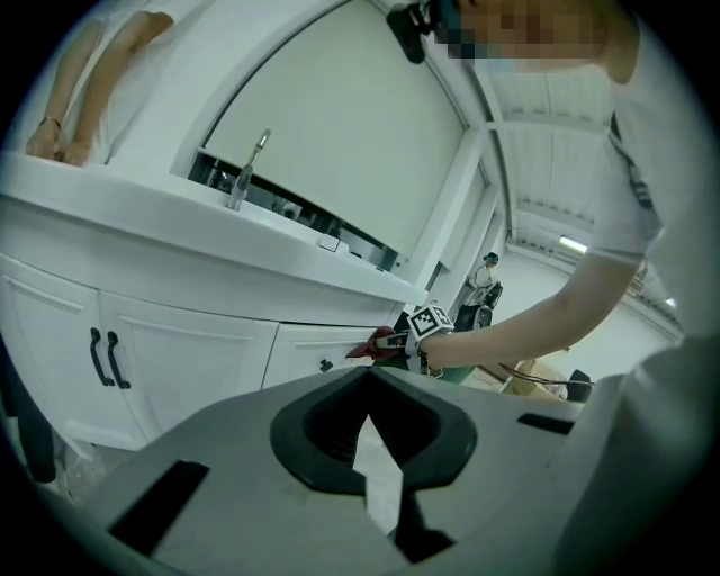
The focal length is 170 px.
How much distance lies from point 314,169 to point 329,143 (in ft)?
0.52

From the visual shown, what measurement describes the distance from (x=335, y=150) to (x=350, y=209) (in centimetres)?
33.2

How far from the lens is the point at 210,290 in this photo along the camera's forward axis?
18.5 centimetres

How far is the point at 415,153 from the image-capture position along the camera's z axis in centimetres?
101.6

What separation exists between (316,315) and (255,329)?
0.364 feet

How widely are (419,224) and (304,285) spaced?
1313 mm

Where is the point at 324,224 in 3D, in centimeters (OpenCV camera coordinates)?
(-23.7, -37.7, 99.1)

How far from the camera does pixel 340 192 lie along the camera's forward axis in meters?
0.85

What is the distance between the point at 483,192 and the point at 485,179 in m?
0.19

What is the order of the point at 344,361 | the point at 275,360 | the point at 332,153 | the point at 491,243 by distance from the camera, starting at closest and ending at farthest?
1. the point at 275,360
2. the point at 344,361
3. the point at 332,153
4. the point at 491,243

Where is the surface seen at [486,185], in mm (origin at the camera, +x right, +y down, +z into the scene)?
(1749, -1439, 1897)

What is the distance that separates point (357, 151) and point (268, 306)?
3.125 feet

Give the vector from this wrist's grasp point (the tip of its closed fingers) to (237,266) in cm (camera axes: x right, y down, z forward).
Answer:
(-17.6, -8.0, 8.7)

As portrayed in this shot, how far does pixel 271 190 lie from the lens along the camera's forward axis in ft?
2.38

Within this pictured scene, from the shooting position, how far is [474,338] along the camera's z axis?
0.29 metres

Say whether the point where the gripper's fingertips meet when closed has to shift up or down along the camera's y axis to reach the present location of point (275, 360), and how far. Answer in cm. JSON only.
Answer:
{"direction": "down", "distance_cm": 9.2}

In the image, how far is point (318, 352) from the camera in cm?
36.1

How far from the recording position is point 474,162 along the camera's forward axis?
1268 mm

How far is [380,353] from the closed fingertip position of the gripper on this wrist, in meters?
0.38

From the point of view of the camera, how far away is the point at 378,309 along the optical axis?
1.396ft

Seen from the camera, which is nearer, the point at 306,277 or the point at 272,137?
the point at 306,277

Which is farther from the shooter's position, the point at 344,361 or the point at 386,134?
the point at 386,134

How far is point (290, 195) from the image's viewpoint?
0.74 metres

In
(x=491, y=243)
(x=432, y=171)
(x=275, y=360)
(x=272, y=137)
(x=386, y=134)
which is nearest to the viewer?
(x=275, y=360)

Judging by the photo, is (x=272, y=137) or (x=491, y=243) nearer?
(x=272, y=137)

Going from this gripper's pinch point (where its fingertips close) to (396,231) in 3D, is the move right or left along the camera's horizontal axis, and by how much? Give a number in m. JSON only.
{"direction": "right", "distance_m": 0.237}

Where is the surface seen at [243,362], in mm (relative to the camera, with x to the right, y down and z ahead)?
(-216, 139, 254)
